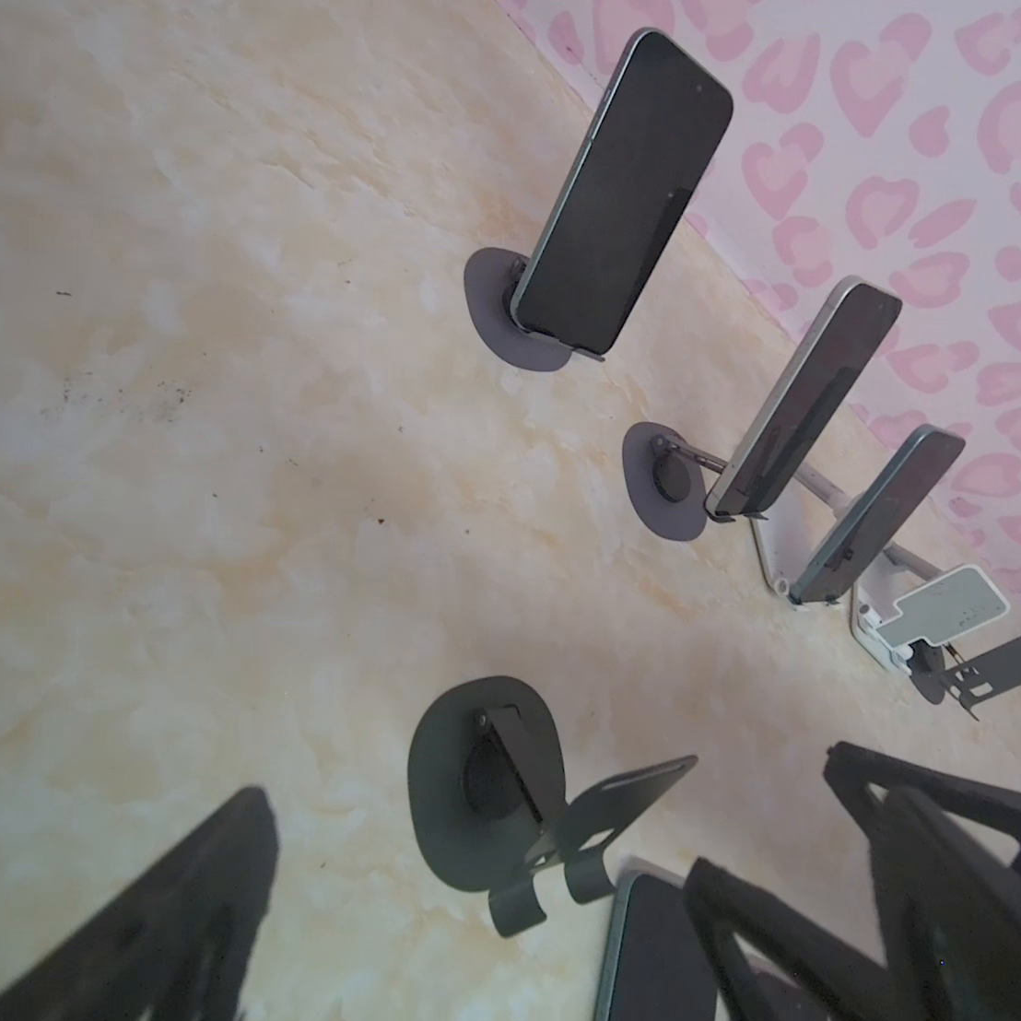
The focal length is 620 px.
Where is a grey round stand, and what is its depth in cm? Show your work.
Pixel: (493, 270)
Opposite edges: (478, 250), (538, 371)
Span in the image = sqrt((538 - 478)^2 + (371 - 250)^2) = 135 px
Real span: about 8.2 cm
Distance from the camera = focal length * real span / span in the image = 620 * 8.2 / 135 = 37.7 cm
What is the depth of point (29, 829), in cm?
19.1
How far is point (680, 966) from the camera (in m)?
0.307
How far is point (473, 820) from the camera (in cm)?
27.3
